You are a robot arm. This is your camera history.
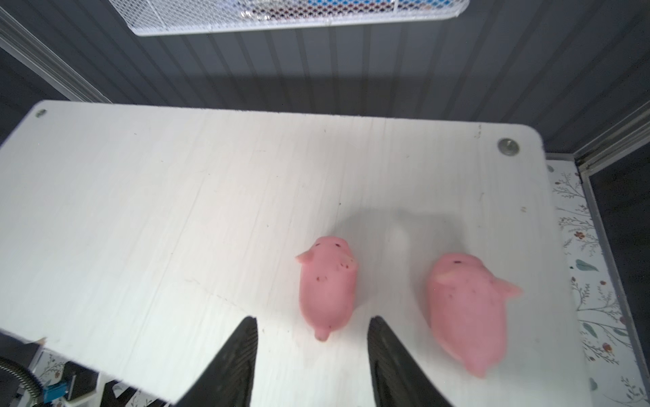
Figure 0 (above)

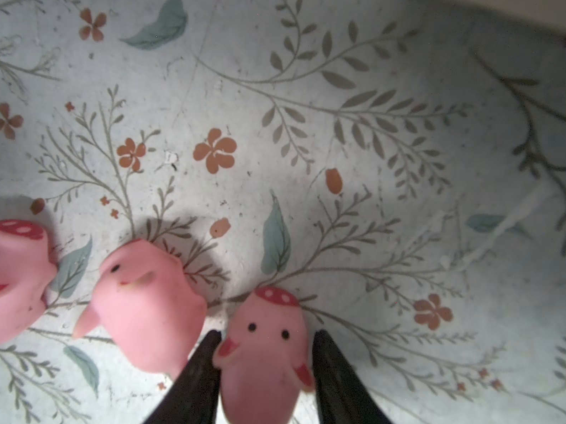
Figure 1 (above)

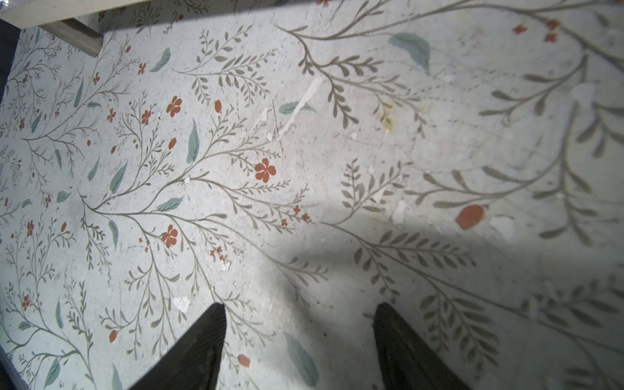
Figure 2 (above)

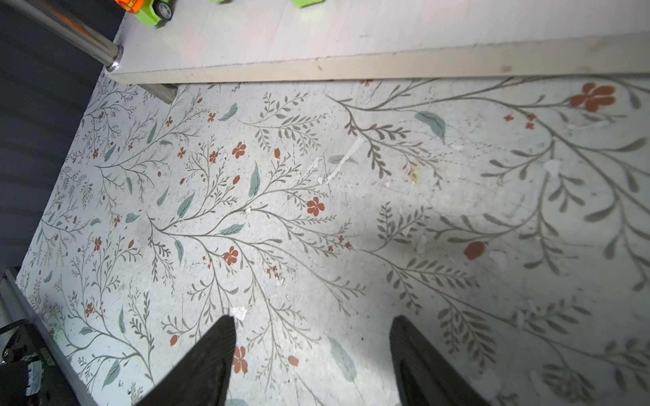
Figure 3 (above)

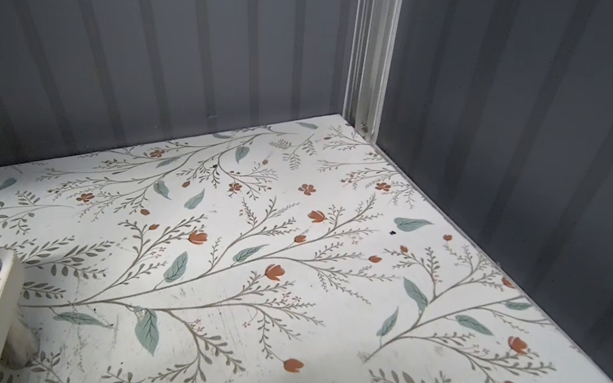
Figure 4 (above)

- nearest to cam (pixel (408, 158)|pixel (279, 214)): pixel (279, 214)
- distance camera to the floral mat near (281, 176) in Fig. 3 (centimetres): 19.5
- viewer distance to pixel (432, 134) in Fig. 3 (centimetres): 14.8
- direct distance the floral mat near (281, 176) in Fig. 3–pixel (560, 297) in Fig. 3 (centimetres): 17.8
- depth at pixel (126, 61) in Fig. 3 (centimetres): 24.2
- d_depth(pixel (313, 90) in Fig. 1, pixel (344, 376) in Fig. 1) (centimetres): 2.0
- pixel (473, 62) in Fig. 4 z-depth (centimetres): 36.5
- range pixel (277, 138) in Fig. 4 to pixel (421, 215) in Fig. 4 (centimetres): 18.6
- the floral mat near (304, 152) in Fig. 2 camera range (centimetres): 12.2
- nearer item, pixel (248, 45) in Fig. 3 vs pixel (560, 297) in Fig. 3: pixel (560, 297) in Fig. 3
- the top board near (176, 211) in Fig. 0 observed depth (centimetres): 17.7
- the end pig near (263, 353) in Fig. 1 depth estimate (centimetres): 8.1
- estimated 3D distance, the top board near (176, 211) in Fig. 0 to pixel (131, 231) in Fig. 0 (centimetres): 3.7
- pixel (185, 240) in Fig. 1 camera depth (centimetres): 9.9
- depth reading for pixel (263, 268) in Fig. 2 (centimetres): 12.3
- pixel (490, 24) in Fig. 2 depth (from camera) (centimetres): 9.3
